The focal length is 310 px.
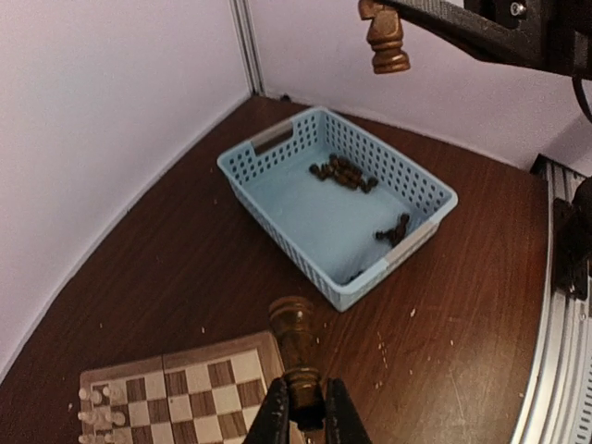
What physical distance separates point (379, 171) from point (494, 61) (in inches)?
14.25

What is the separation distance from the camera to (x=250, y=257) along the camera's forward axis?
444mm

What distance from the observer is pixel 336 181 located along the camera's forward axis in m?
0.511

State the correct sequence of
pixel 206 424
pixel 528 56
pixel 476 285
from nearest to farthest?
pixel 528 56 → pixel 206 424 → pixel 476 285

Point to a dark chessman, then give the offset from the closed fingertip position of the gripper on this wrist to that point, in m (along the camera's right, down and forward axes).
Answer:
(294, 342), offset (-0.004, -0.015, 0.008)

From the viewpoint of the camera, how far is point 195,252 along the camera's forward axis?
458 millimetres

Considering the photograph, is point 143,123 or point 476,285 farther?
point 143,123

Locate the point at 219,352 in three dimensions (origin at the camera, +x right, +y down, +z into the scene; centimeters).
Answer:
(-9.9, 14.3, 33.8)

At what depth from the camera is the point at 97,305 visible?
1.365 feet

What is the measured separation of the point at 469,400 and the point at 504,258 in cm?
21.5

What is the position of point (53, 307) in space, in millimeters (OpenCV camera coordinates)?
(-446, 135, 418)

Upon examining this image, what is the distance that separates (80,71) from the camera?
0.371 meters

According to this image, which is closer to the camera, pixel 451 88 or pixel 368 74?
pixel 451 88

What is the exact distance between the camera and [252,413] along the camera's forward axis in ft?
0.964

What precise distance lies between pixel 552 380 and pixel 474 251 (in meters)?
0.220

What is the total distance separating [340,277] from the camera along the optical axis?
0.408 meters

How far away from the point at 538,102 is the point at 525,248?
28.8 cm

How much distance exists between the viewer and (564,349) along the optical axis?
0.300 m
